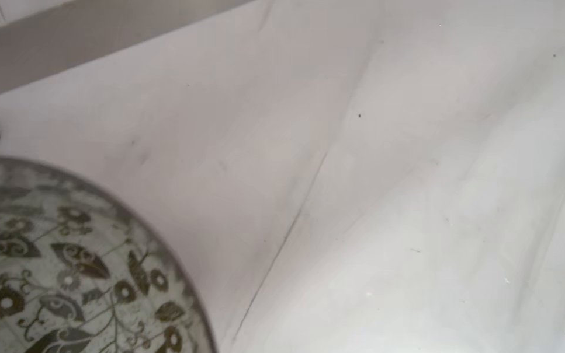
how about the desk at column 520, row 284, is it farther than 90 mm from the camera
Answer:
Yes
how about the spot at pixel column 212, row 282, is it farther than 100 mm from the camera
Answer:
Yes
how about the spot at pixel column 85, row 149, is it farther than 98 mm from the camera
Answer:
Yes
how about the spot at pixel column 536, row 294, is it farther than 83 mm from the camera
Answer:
Yes
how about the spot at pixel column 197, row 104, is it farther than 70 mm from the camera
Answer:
Yes
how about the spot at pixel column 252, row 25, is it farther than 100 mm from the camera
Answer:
Yes
